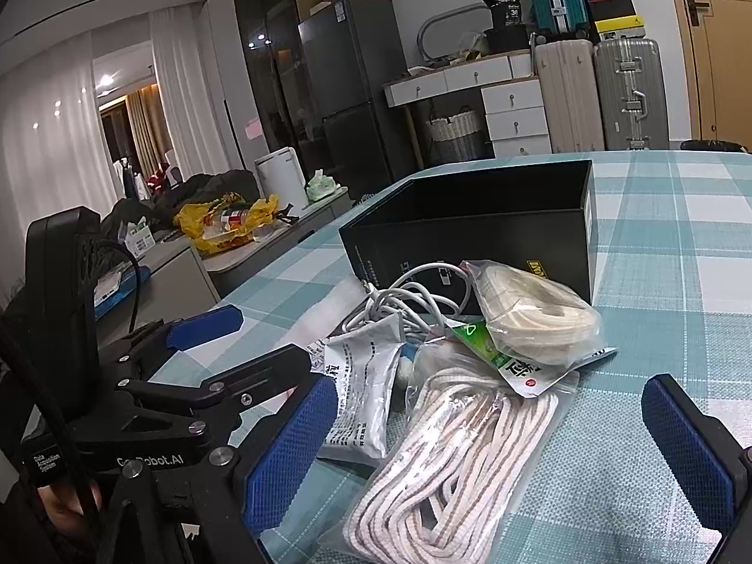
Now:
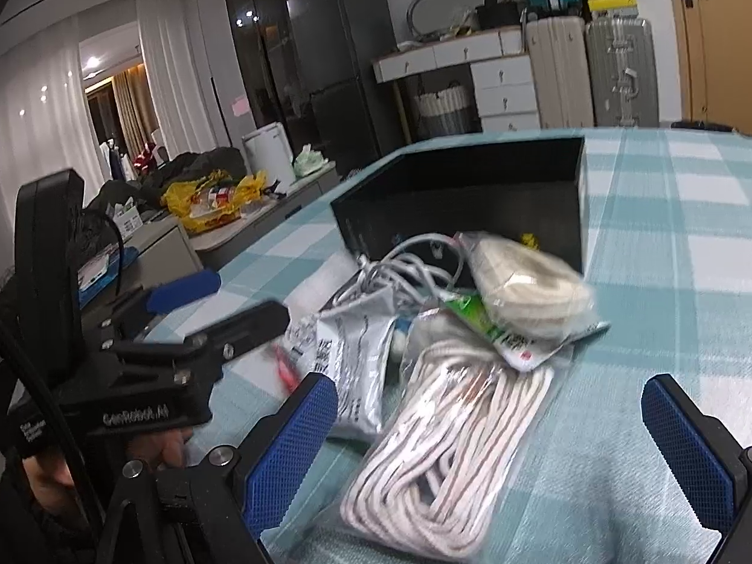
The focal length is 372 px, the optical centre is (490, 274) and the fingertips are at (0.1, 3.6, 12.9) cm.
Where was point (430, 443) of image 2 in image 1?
[433, 468]
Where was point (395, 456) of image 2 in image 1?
[398, 481]
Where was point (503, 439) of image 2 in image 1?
[506, 466]
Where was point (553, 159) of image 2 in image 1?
[560, 184]
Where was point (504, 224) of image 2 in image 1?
[511, 250]
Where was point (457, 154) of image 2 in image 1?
[465, 179]
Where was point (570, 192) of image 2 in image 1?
[576, 217]
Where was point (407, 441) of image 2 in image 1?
[411, 466]
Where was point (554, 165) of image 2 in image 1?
[560, 190]
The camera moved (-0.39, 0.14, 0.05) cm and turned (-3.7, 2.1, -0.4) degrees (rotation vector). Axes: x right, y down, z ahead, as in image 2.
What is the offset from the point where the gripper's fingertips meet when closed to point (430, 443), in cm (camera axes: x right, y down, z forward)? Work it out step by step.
In image 1: (433, 468)
Lens distortion: too large to triangulate
Depth by eye ≈ 12.7 cm
Right of the camera ≈ -2.2 cm
Down from the camera ≈ 6.3 cm
From the fingertips = (right, down, depth) - fingertips = (-2.2, 6.3, 12.7) - (0.1, 3.6, 12.9) = (-2.3, 2.7, -0.2) cm
Between the fingers? no
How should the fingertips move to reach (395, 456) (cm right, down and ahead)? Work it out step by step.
In image 1: (398, 481)
Lens distortion: too large to triangulate
Depth by eye ≈ 12.2 cm
Right of the camera ≈ -3.5 cm
Down from the camera ≈ 6.7 cm
From the fingertips = (right, down, depth) - fingertips = (-3.5, 6.7, 12.2) - (0.1, 3.6, 12.9) = (-3.6, 3.1, -0.7) cm
Between the fingers? no
